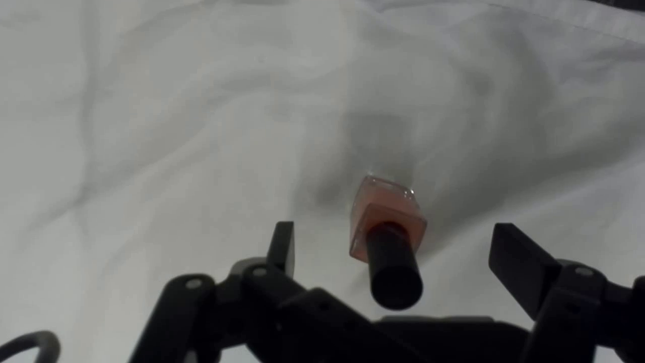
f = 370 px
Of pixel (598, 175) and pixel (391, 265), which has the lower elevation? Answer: pixel (598, 175)
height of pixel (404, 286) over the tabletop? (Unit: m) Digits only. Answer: 0.079
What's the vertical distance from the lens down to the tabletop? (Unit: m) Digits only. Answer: 0.188
